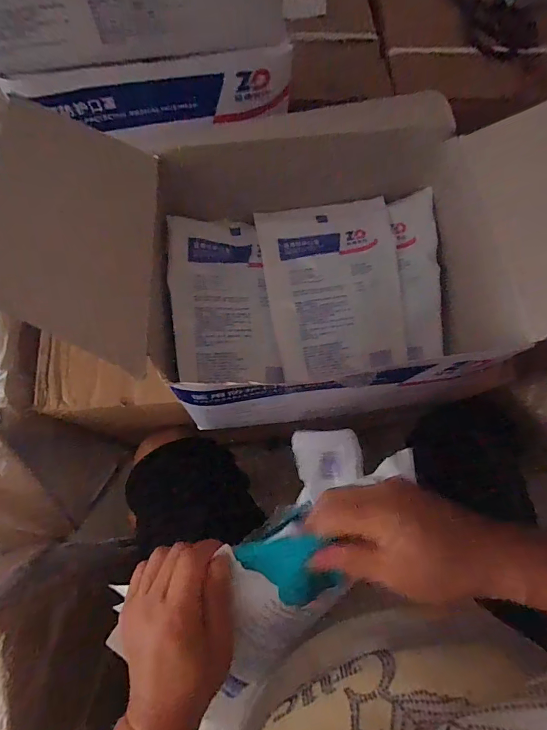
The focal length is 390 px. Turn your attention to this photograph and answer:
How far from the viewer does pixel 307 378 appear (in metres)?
0.349

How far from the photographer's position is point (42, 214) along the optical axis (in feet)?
1.209

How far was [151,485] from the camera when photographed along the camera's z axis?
0.496 metres

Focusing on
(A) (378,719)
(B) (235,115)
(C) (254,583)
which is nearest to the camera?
(A) (378,719)

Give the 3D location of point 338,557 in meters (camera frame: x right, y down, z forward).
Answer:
(0.041, 0.123, 0.249)

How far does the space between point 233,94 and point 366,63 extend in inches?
12.13

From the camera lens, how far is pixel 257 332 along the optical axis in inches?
14.00

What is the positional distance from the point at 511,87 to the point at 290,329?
19.82 inches

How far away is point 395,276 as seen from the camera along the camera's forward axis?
37.5 centimetres

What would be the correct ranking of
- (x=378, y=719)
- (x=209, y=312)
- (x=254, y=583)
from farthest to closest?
(x=209, y=312), (x=254, y=583), (x=378, y=719)

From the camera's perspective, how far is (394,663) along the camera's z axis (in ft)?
0.799

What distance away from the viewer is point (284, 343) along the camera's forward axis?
0.355 metres

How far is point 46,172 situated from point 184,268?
0.156m

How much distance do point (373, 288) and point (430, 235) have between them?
0.261 ft

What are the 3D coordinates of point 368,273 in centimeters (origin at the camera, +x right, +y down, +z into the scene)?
(9.1, -8.7, 37.3)

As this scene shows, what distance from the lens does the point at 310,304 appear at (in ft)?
1.193

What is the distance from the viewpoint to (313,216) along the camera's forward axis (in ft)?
1.276

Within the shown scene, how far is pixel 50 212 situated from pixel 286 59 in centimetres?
26.3

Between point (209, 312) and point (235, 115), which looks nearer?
point (209, 312)

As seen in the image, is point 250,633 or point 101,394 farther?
point 101,394

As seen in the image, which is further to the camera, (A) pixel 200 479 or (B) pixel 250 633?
(A) pixel 200 479

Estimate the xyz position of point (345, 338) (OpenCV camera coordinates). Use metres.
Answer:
(0.067, -0.025, 0.362)

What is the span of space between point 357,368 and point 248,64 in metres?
0.298
